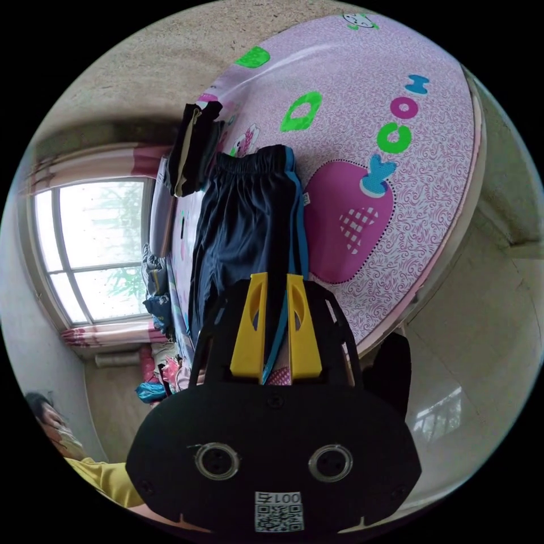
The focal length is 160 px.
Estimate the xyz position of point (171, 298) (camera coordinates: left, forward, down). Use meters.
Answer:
(1.014, 1.386, 0.217)

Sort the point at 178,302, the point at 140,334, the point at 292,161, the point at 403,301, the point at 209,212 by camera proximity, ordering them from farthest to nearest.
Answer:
the point at 140,334
the point at 178,302
the point at 209,212
the point at 292,161
the point at 403,301

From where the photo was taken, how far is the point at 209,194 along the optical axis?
456 millimetres

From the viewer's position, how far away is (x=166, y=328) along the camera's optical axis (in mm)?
1585

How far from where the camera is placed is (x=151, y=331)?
2340 mm

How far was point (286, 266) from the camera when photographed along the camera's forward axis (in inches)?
7.64

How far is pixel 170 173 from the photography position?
0.474 m

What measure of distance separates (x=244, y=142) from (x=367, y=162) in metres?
0.357

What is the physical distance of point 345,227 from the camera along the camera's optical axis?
0.573 feet

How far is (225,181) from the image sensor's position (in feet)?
1.158

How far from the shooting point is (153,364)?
2322mm

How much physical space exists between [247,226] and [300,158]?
0.537 ft

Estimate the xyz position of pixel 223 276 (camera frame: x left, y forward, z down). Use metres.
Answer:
(0.132, 0.406, 0.001)

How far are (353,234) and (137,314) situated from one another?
3.710 metres

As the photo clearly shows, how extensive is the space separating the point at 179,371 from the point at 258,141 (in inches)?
66.51

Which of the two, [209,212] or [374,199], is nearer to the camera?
[374,199]

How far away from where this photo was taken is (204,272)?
579mm

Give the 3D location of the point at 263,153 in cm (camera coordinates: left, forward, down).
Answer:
(1.5, 19.4, -18.3)

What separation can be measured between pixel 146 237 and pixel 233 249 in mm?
2192

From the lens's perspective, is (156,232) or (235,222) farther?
(156,232)

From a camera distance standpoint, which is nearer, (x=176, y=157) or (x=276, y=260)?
(x=276, y=260)

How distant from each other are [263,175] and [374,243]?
0.184 m

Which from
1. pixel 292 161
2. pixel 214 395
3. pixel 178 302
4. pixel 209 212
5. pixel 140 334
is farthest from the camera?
pixel 140 334
